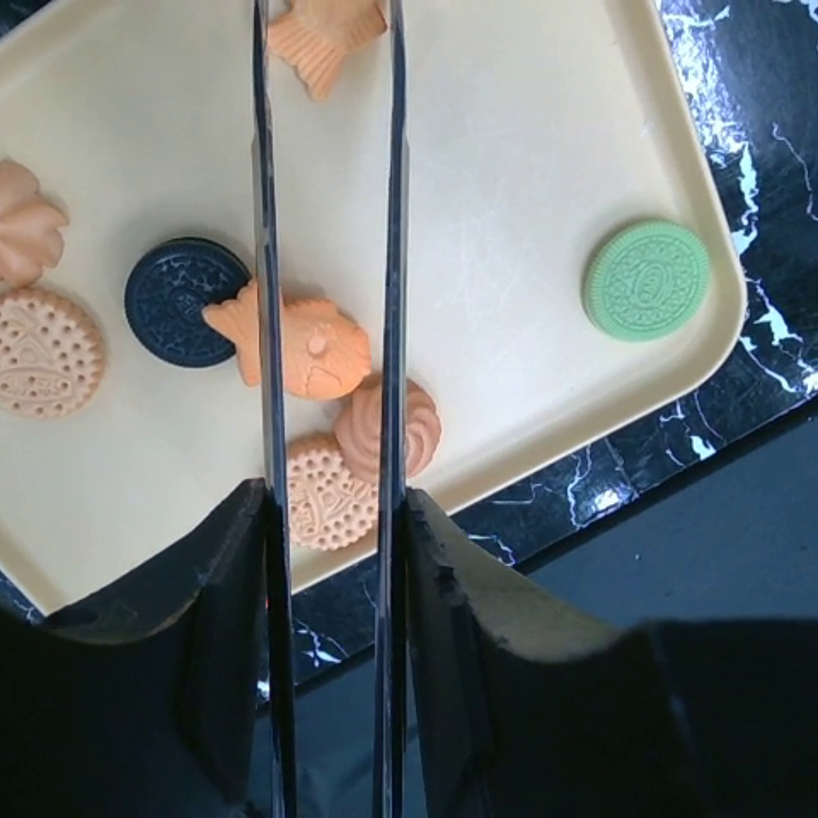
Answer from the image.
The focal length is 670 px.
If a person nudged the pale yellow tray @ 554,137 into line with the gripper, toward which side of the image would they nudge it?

left

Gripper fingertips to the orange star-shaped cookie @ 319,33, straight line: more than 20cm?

No

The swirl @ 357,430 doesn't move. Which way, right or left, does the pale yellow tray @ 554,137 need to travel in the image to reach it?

left

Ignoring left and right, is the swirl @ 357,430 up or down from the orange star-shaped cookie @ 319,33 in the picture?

down

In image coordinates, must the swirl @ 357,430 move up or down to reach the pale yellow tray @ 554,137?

up

